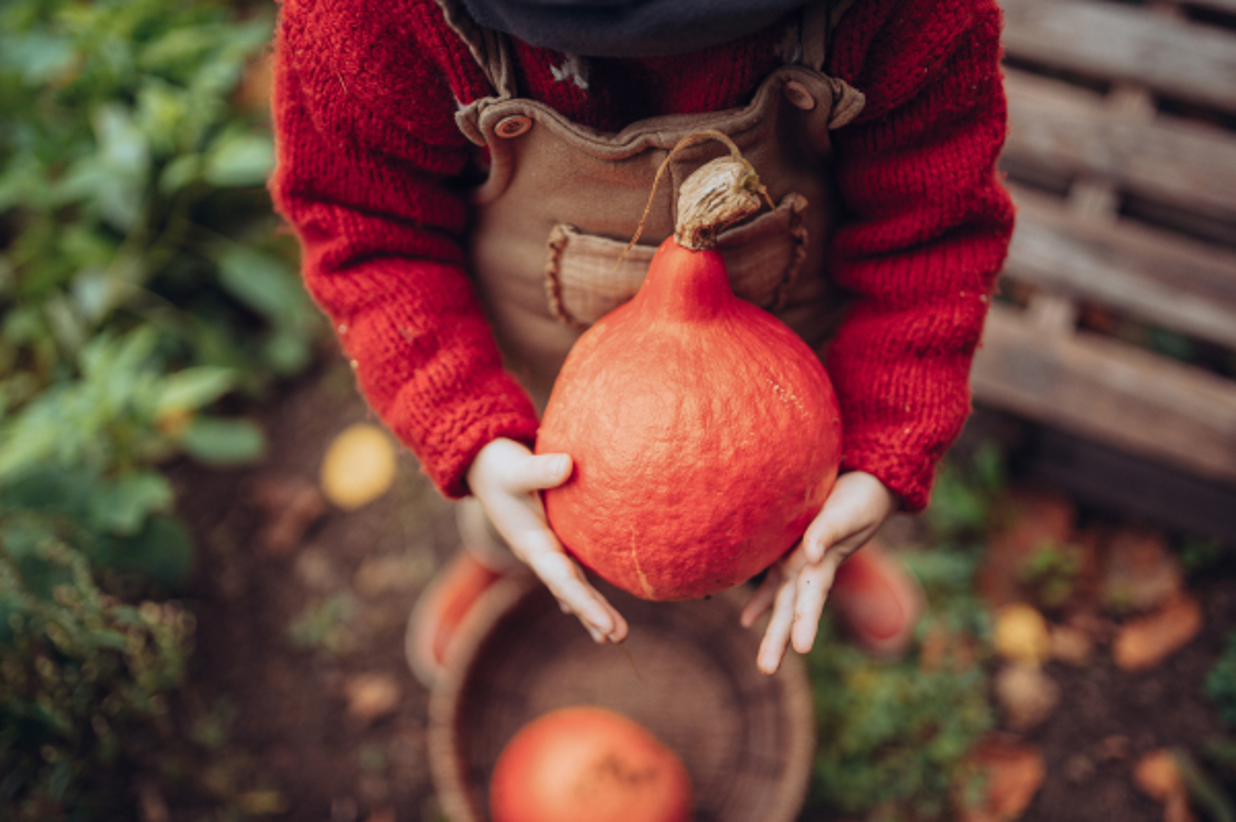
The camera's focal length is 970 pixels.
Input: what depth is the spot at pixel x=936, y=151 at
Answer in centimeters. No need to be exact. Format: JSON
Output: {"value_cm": 40}
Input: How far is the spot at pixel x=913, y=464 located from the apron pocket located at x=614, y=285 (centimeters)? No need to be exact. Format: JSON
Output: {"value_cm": 16}
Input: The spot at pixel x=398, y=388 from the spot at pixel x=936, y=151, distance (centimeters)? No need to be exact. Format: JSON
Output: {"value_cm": 25}
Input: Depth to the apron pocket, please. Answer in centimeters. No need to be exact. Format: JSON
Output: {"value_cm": 44}
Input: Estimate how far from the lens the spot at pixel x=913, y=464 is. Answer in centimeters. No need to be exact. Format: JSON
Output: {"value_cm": 43}
